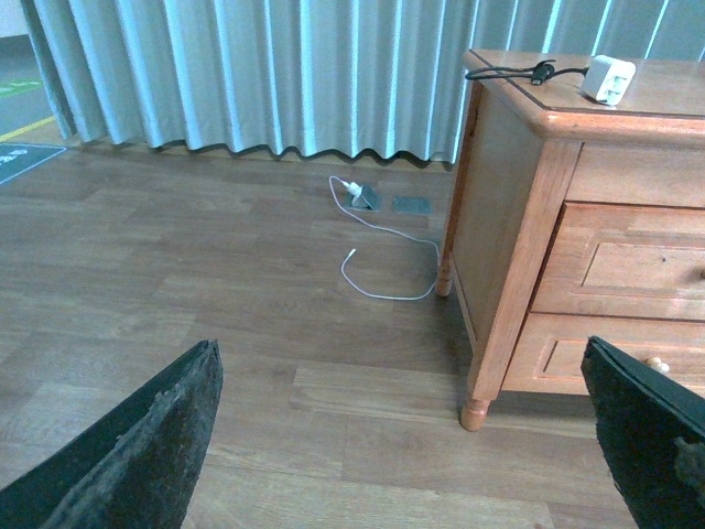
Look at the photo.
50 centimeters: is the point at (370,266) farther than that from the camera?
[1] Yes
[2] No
[1] Yes
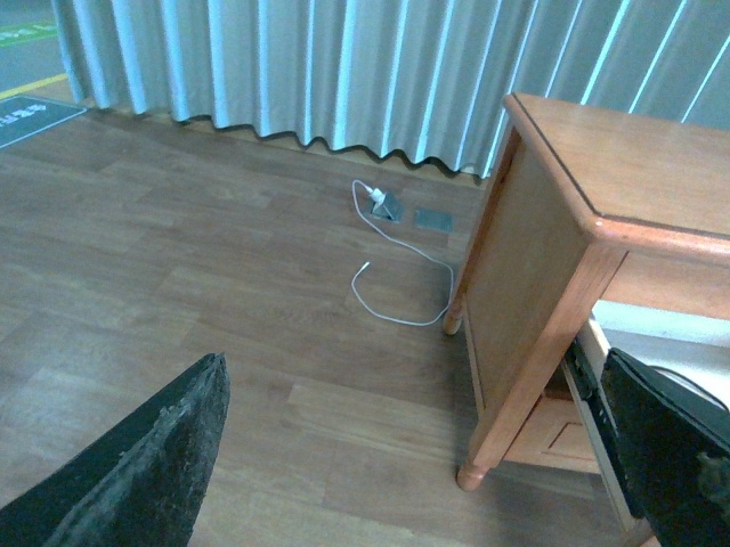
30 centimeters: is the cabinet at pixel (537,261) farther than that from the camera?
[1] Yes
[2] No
[1] Yes
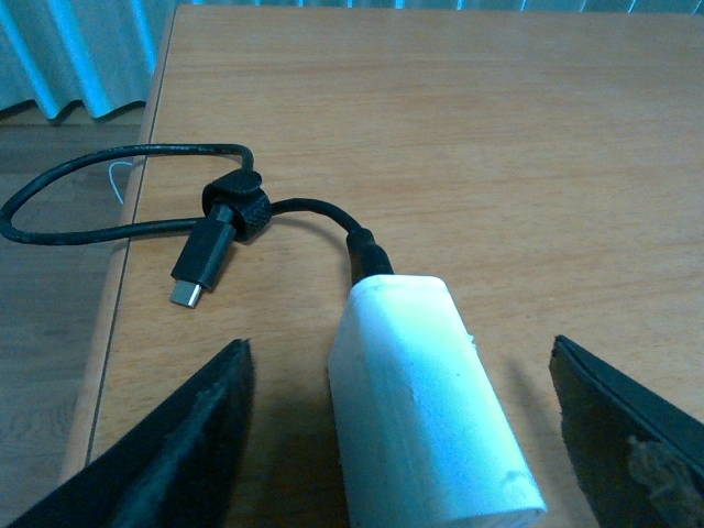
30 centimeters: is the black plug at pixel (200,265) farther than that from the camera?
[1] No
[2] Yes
[1] No
